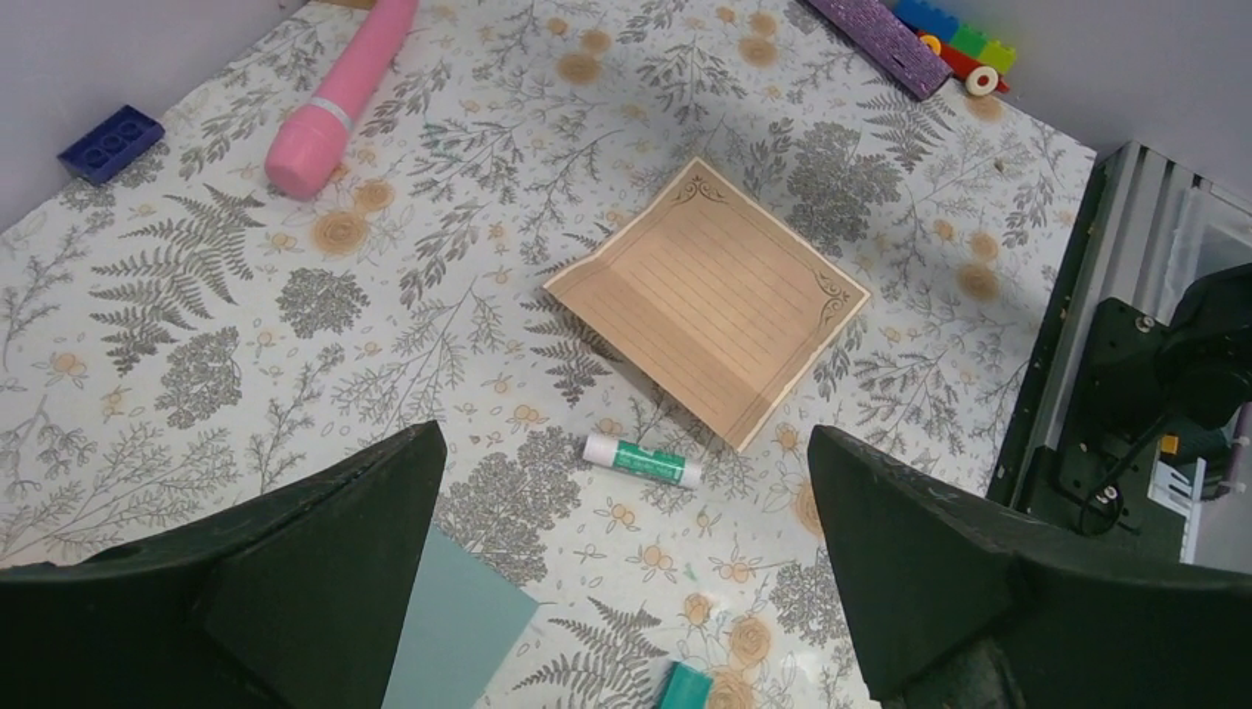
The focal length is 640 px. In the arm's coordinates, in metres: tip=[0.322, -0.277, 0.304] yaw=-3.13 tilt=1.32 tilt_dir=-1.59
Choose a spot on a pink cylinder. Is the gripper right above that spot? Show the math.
Pink cylinder: at (310, 141)
Going straight down, the gripper lands at: (563, 580)
Error right in the image ≈ -0.203 m
Error up in the image ≈ 0.297 m
Image right, in the arm's axes = (cos(yaw), sin(yaw)) = (cos(-3.13), sin(-3.13)) = (-1.000, -0.012)
Image up, in the arm's axes = (-sin(yaw), cos(yaw)) = (0.012, -1.000)
Move = error right * image right + error up * image up = -0.203 * (-1.000, -0.012) + 0.297 * (0.012, -1.000) = (0.207, -0.295) m
Goal = tip + move = (0.322, -0.277) + (0.207, -0.295) = (0.529, -0.572) m
Distance to move = sqrt(0.207^2 + (-0.295)^2) = 0.360 m
Lined up (within 0.02 m)? 0.360 >= 0.02, so no
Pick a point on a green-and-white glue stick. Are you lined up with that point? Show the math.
Green-and-white glue stick: at (614, 454)
Going straight down, the gripper lands at: (563, 580)
Error right in the image ≈ 0.030 m
Error up in the image ≈ 0.081 m
Image right, in the arm's axes = (cos(yaw), sin(yaw)) = (cos(-3.13), sin(-3.13)) = (-1.000, -0.012)
Image up, in the arm's axes = (-sin(yaw), cos(yaw)) = (0.012, -1.000)
Move = error right * image right + error up * image up = 0.030 * (-1.000, -0.012) + 0.081 * (0.012, -1.000) = (-0.029, -0.081) m
Goal = tip + move = (0.322, -0.277) + (-0.029, -0.081) = (0.293, -0.358) m
Distance to move = sqrt((-0.029)^2 + (-0.081)^2) = 0.086 m
Lined up (within 0.02 m)? 0.086 >= 0.02, so no
